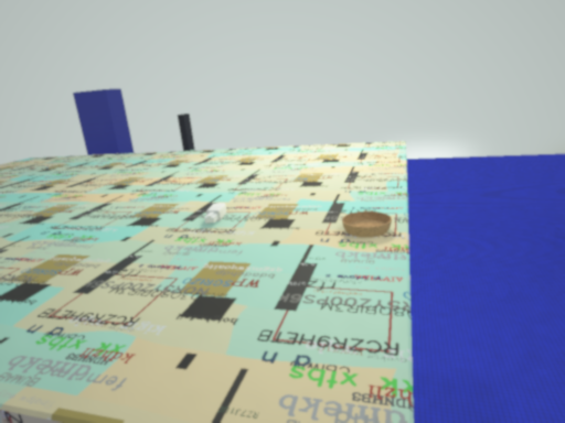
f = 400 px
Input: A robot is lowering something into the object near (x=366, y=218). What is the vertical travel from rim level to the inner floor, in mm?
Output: approx. 9 mm
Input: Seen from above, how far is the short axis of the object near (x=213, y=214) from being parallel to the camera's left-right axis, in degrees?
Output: approx. 9°
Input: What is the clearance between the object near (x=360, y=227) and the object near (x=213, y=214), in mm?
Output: approx. 152 mm
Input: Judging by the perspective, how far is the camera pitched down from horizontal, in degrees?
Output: approx. 18°
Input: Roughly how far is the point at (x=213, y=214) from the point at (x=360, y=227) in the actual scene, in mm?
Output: approx. 182 mm
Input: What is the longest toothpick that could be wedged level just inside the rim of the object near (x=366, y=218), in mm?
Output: approx. 48 mm
